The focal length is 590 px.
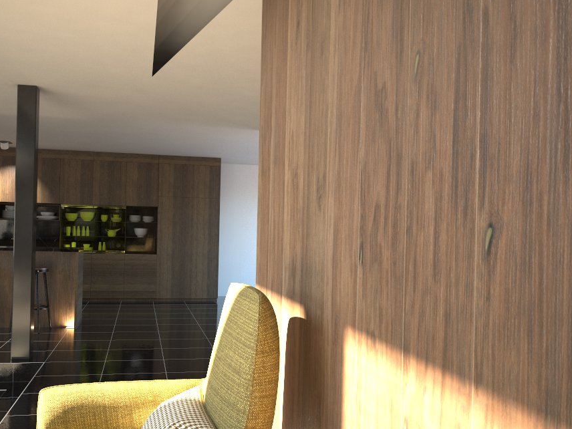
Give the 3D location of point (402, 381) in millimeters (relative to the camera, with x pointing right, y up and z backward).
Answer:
(267, -384, -1356)

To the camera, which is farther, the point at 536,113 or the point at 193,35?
the point at 193,35

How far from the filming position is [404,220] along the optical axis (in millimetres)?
1375

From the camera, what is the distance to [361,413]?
1.59 m

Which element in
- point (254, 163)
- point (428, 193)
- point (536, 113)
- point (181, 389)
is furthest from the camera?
point (254, 163)

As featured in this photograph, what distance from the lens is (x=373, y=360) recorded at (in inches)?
59.9

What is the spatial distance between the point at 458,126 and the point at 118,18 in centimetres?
333

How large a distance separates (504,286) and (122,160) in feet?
33.9

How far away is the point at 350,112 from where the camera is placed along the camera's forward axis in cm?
176

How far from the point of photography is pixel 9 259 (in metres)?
7.55

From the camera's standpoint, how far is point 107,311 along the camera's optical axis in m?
9.32

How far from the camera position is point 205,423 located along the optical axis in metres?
1.92

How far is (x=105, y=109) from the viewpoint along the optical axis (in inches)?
272

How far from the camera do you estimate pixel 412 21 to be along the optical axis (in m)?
1.37

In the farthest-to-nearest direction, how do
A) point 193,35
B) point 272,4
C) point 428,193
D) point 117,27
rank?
point 193,35, point 117,27, point 272,4, point 428,193

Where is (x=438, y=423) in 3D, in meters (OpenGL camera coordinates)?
(0.31, -0.42, -1.19)

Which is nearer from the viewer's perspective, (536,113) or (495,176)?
(536,113)

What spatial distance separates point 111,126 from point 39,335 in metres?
2.90

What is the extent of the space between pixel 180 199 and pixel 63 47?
6437mm

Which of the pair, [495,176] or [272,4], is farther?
[272,4]

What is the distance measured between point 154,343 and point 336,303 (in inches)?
210

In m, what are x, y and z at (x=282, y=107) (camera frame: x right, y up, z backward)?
(-0.02, 0.47, -2.61)

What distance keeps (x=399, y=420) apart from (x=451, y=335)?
33cm
